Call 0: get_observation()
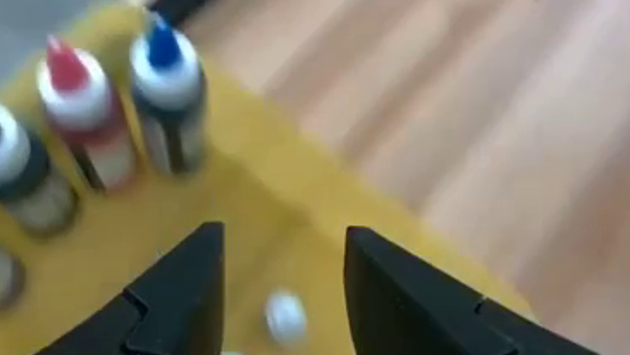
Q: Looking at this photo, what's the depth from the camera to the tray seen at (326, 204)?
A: 31.5 cm.
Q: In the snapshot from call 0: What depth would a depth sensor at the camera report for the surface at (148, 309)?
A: 7.0 cm.
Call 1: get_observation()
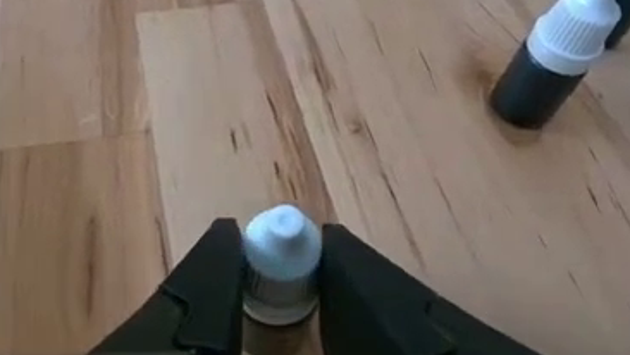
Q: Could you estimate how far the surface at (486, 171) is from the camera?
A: 16.6 cm.
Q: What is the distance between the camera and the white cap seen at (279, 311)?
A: 9.8 cm.
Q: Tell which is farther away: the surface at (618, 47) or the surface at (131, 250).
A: The surface at (618, 47).
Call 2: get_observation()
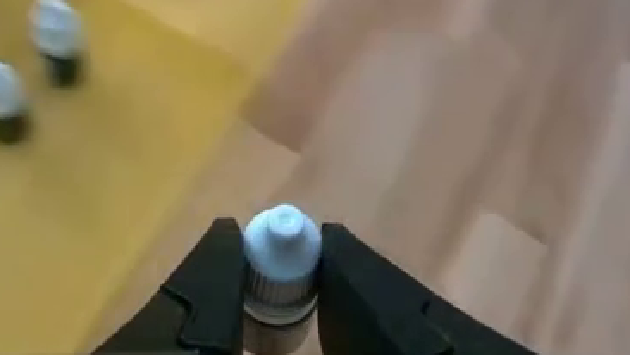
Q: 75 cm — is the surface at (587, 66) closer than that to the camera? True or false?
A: True.
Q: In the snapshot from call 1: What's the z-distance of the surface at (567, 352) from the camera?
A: 14.0 cm.
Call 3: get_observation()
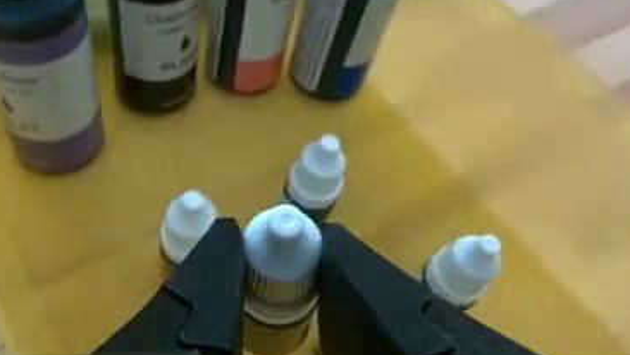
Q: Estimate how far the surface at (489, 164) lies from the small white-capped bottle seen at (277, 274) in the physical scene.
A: 17.0 cm.
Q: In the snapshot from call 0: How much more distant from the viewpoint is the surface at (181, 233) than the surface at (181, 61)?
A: 7.3 cm.
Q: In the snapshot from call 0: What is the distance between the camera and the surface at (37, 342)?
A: 26.4 cm.
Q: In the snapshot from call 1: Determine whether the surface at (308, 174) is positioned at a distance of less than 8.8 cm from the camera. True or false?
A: False.
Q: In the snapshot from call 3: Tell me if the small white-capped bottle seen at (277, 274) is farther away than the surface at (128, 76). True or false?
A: False.
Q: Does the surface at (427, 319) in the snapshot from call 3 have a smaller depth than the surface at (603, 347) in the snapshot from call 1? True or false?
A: True.
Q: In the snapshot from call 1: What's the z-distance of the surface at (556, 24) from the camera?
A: 15.1 cm.
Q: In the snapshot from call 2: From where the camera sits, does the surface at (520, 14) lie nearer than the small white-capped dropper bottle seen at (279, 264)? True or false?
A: False.
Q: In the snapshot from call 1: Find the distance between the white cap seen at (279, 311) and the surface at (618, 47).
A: 16.8 cm.
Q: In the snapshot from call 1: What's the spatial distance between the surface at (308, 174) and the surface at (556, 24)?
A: 7.5 cm.
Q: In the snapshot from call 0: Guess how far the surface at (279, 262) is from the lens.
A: 30.0 cm.
